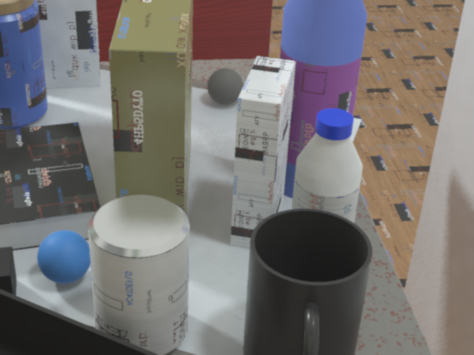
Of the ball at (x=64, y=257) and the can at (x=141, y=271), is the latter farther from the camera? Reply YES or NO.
NO

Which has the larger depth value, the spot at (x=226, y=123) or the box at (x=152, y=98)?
spot at (x=226, y=123)

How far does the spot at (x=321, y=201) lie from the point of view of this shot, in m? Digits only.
0.684

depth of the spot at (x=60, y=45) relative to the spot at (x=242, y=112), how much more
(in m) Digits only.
0.286

